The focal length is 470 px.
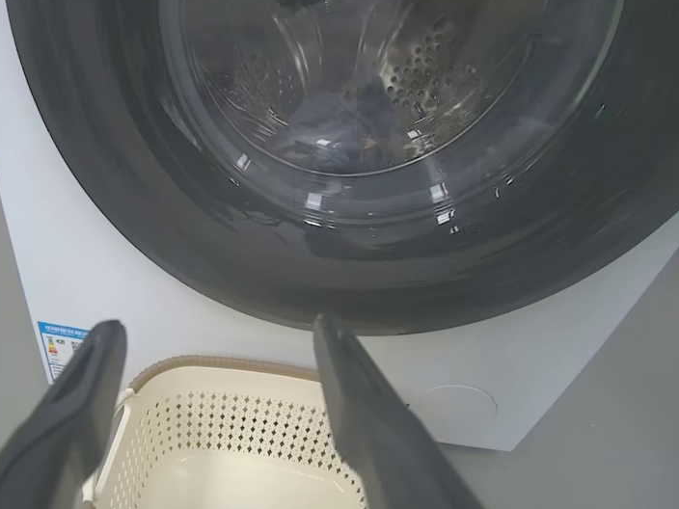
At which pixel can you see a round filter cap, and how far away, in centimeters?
(455, 407), 54.2 centimeters

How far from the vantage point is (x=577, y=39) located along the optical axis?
32.4 centimetres

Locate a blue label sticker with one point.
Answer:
[60, 345]

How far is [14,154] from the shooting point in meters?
0.34

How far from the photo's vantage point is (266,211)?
14.61 inches

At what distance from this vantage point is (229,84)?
0.35 meters

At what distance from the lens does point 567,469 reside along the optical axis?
0.62 meters

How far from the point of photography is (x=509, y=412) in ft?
1.80

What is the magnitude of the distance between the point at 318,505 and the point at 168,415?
187 mm

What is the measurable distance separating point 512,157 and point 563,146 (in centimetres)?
3.4

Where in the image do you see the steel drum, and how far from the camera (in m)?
(426,74), 0.361 m

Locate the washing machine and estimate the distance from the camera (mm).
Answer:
(50, 228), 386 mm

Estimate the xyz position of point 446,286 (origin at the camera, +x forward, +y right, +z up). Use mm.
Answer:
(385, 78, -25)

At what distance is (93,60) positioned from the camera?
0.29 m

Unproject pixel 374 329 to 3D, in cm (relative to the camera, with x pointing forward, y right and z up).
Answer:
(41.0, 2.8, -6.2)

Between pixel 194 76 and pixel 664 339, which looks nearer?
pixel 194 76

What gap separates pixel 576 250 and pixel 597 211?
1.16 inches

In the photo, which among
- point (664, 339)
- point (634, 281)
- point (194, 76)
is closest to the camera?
point (194, 76)

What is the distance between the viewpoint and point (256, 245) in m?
0.37

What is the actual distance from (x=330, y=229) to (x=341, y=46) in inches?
5.36
